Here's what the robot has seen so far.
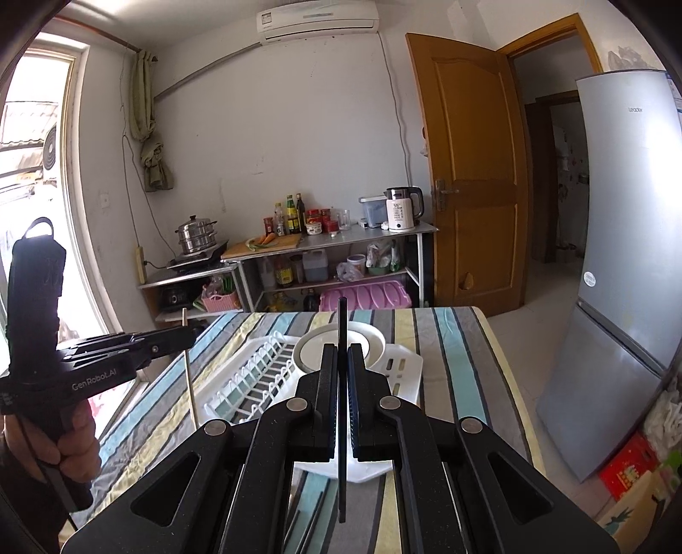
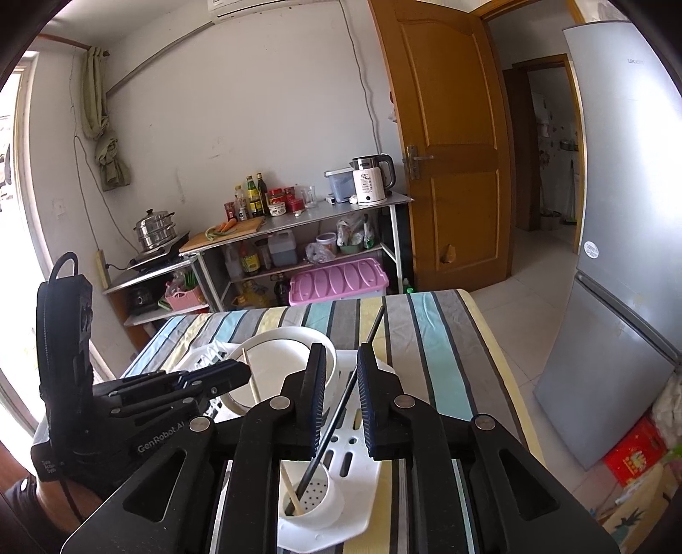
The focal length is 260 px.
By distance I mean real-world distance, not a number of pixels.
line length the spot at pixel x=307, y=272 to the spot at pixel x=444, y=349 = 1.3 m
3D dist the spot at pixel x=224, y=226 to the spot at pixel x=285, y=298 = 0.6 m
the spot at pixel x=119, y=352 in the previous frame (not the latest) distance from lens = 0.1 m
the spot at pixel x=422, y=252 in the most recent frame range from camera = 1.5 m
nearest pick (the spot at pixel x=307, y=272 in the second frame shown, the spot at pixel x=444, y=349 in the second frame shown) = the spot at pixel x=444, y=349 in the second frame shown
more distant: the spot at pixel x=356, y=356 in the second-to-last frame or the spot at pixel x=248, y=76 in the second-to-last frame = the spot at pixel x=248, y=76 in the second-to-last frame
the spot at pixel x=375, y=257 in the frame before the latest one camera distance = 1.7 m
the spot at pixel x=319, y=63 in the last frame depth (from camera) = 1.2 m
